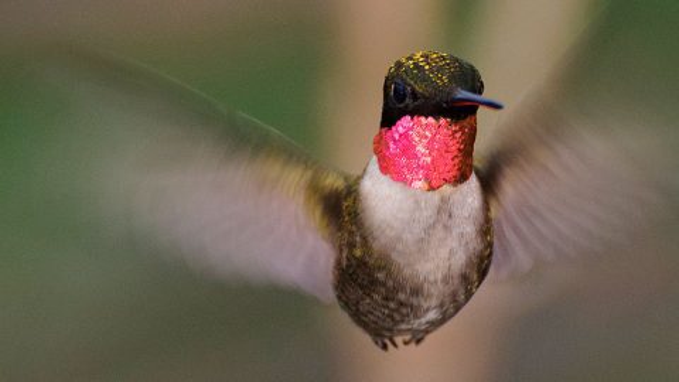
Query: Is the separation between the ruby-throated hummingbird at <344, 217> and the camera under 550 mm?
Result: Yes.
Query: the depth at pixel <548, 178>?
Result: About 270 mm.
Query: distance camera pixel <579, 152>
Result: About 260 mm.
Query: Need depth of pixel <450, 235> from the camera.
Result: About 251 mm.
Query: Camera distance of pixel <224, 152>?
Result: About 264 mm.
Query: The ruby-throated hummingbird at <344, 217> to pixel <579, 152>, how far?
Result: About 42 mm.
